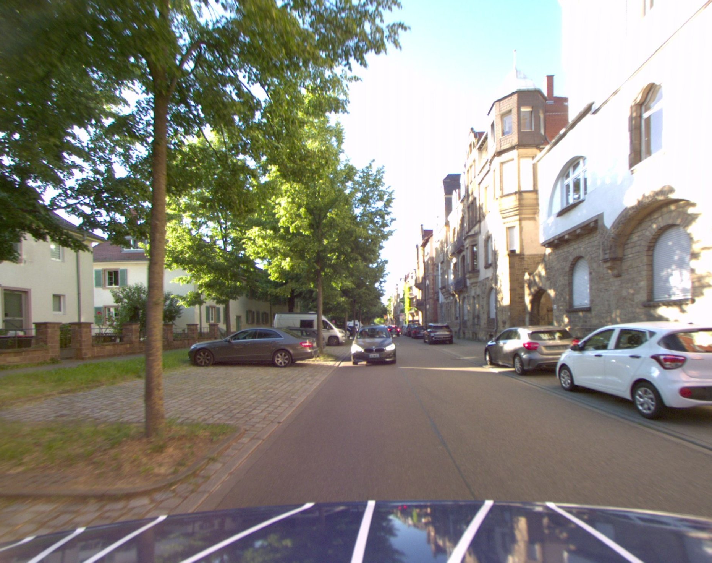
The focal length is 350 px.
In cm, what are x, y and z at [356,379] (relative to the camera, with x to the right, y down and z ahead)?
(7, 314, 1079)

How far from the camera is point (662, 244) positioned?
31.5 ft

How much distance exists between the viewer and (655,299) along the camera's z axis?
9.62 metres

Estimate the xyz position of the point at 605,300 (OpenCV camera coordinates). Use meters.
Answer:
(8.65, 0.67, 11.58)

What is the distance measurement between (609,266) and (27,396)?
15.9m

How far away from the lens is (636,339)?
5.51 m

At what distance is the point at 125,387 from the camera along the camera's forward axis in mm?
9254

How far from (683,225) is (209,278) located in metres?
18.9

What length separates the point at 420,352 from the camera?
20582 mm

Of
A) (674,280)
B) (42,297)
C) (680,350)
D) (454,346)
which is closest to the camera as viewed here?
(680,350)

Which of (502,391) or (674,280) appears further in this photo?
(674,280)

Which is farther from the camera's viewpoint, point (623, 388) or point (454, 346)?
point (454, 346)

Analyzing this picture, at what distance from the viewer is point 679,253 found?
9027 millimetres

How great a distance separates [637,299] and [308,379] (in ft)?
33.9

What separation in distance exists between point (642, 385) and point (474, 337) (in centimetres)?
2332

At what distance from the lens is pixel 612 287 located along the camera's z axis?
11.3m

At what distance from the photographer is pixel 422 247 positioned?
54.6 meters

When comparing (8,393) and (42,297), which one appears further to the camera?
(42,297)

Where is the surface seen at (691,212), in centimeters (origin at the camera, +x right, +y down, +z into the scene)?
(842, -170, 857)

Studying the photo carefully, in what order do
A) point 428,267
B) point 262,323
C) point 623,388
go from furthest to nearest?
1. point 428,267
2. point 262,323
3. point 623,388

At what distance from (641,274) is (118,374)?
15528 millimetres

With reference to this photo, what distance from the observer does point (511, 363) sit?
1026 centimetres

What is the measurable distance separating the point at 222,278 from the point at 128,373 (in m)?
12.9
